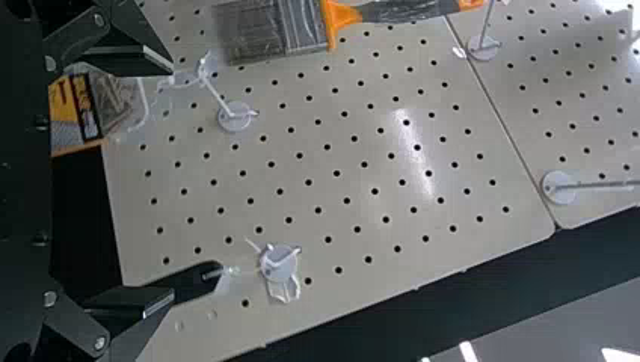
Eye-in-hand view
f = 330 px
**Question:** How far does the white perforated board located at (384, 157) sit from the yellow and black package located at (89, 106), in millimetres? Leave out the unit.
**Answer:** 249

